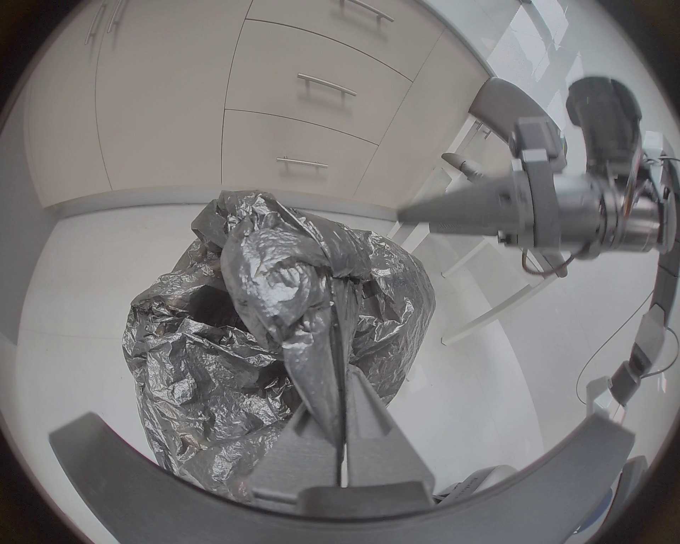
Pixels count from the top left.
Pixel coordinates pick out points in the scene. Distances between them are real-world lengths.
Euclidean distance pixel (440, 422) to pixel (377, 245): 58.8 cm.
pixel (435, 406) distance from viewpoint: 42.1 cm.
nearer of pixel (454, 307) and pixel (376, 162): Pixel (376, 162).
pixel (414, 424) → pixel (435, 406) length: 9.8 cm.
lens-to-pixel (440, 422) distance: 39.4 cm.
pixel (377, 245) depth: 13.3 cm.
